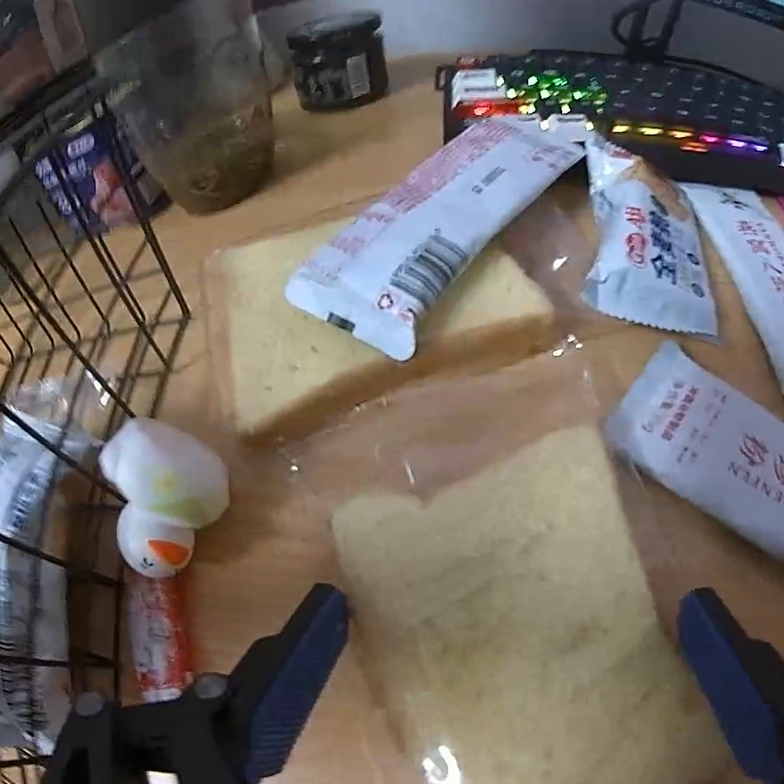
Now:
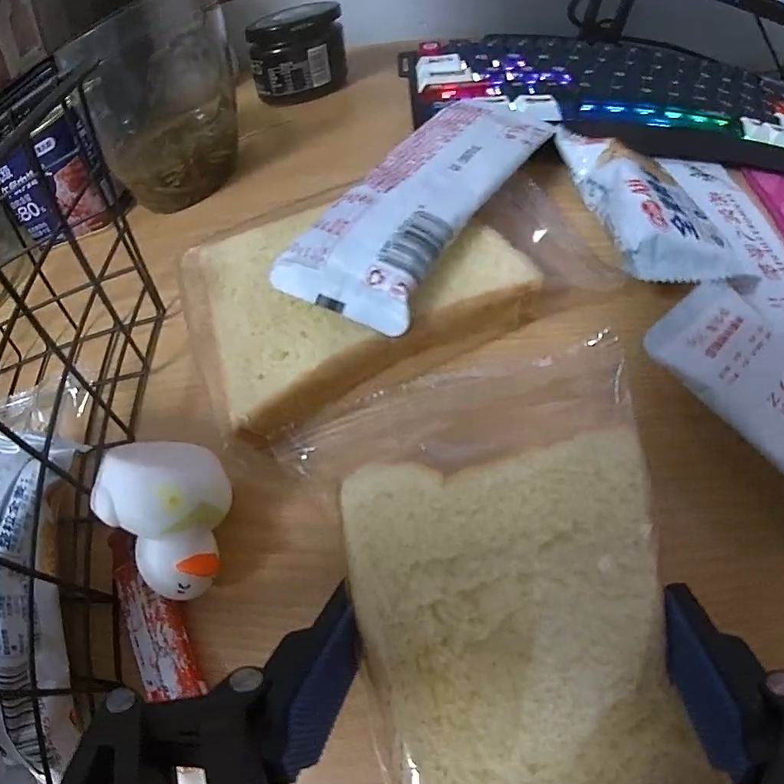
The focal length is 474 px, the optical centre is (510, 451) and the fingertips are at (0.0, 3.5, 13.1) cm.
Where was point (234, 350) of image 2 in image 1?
[246, 358]
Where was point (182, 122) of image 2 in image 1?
[218, 127]
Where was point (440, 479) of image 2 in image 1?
[431, 500]
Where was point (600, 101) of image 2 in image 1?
[634, 122]
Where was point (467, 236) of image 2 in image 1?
[483, 261]
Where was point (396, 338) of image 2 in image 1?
[402, 362]
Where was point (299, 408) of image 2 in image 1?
[304, 423]
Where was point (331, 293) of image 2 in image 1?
[342, 313]
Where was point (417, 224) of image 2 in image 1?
[430, 249]
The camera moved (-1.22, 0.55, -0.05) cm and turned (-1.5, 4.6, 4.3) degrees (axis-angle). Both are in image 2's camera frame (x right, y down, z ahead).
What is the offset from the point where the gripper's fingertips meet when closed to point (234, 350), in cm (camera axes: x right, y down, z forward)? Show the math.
Match in image 1: (246, 358)
Lens distortion: large, but it mostly cancels out here
Without the rotation = (246, 358) rotated by (1.5, -4.6, -4.3) degrees = (185, 363)
Parallax in x = 185 - 234 = -49 px
Pixels from centre = 185 - 510 = -325 px
Depth = (focal length × move right - pixels from centre × move ahead) / parallax = (474 × (-1.22) - (-325) × (-0.05)) / (-49) = (-578.28 - 16.25) / (-49) = -594.53 / (-49) = 12.1 cm
Right of the camera ≈ -8.2 cm
Down from the camera ≈ -3.0 cm
From the fingertips = (right, down, depth) - fingertips = (-8.2, -3.0, 12.1) - (0.0, 3.5, 13.1) = (-8.2, -6.5, -1.0) cm
Would the fingertips close on that exact spot? no
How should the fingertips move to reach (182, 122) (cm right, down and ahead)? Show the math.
Match in image 1: (218, 127)
Lens distortion: too large to triangulate
Depth ≈ 14.4 cm
Right of the camera ≈ -15.8 cm
Down from the camera ≈ -15.9 cm
From the fingertips = (right, down, depth) - fingertips = (-15.8, -15.9, 14.4) - (0.0, 3.5, 13.1) = (-15.8, -19.4, 1.3) cm
Would the fingertips close on that exact spot? no
